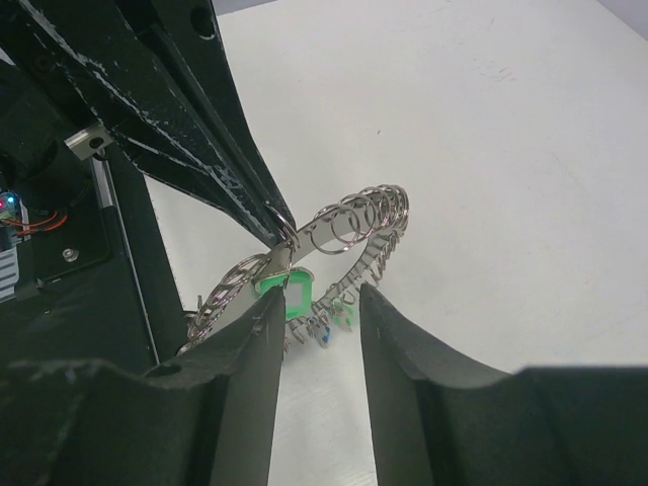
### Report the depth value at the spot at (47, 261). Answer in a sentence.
The camera's distance to the spot at (47, 261) comes out to 379 millimetres.

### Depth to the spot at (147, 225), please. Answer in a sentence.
The estimated depth of the spot at (147, 225) from the camera is 409 millimetres.

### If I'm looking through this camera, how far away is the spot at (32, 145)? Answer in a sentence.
The estimated depth of the spot at (32, 145) from the camera is 318 millimetres.

